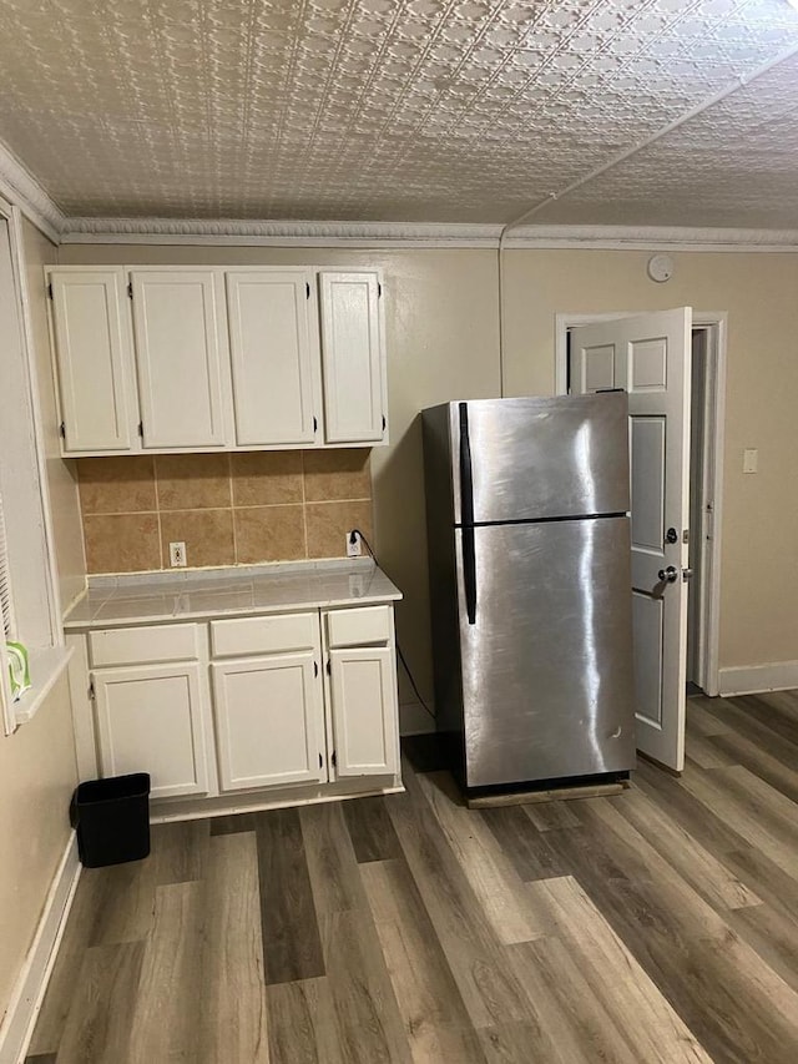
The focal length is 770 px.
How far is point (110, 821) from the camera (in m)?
2.723
